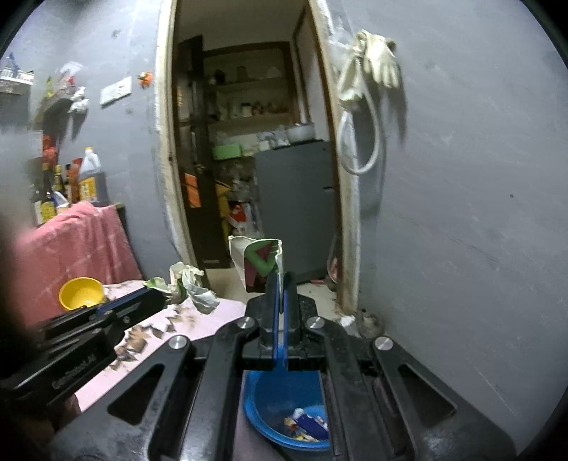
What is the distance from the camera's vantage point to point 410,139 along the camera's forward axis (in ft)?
1.819

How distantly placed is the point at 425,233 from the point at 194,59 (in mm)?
1909

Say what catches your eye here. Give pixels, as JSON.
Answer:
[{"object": "blue bin", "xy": [277, 421]}, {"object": "folded wrapper", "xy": [259, 262]}]

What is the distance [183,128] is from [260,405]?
1.703 m

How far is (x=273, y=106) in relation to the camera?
1869 mm

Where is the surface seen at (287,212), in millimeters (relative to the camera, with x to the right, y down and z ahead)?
(39, -74, 1211)

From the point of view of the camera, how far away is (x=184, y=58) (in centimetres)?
122.4

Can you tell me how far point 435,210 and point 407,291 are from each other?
33.6 cm

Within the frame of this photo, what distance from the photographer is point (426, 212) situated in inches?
21.60

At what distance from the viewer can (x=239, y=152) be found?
184.6cm

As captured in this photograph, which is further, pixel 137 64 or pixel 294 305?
pixel 137 64

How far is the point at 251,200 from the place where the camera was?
179.1 centimetres

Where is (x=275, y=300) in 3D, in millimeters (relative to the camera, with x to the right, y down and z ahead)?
(-2, 32, 90)

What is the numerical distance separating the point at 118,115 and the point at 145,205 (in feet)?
1.386

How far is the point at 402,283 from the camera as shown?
71.9 cm

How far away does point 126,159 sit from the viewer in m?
0.698

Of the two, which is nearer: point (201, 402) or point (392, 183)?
point (201, 402)

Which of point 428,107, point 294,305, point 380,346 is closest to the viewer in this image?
point 380,346
